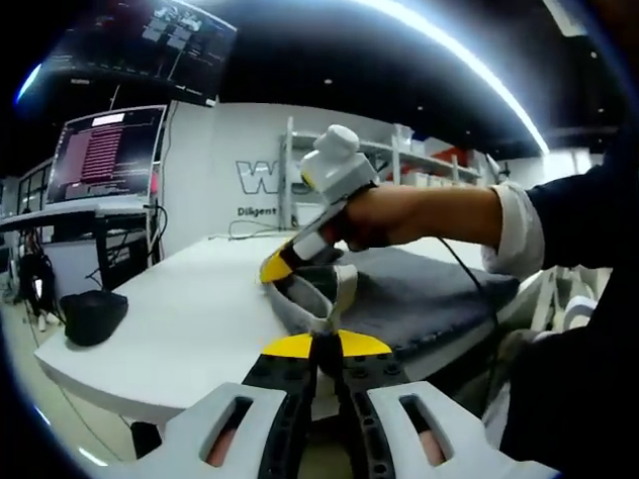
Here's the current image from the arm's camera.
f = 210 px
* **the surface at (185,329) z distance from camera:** 0.16 meters
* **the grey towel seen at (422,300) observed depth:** 0.20 meters
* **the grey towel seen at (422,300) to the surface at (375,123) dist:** 3.90 meters
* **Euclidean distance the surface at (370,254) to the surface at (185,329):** 0.39 meters
